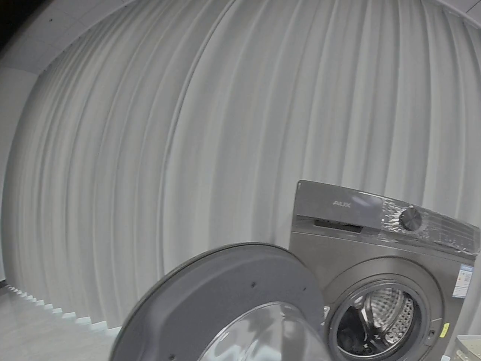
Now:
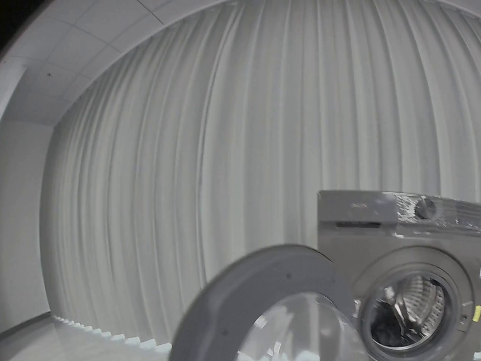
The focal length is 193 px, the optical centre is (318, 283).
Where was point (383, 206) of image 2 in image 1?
[367, 209]
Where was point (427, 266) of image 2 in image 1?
[403, 278]
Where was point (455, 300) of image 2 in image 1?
[425, 316]
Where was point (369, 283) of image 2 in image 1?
[341, 289]
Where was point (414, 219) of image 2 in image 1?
[398, 228]
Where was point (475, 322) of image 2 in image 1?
[441, 338]
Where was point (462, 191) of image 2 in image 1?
[443, 204]
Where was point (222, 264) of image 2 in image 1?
[182, 247]
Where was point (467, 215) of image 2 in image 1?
[450, 232]
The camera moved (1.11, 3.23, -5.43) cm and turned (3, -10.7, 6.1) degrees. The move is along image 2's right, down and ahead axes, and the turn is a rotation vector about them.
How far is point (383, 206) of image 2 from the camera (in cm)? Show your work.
In image 1: (367, 209)
Lens distortion: too large to triangulate
Estimated depth ≈ 48.3 cm
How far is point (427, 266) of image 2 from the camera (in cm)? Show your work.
In image 1: (403, 278)
Lens distortion: too large to triangulate
Estimated depth ≈ 52.6 cm
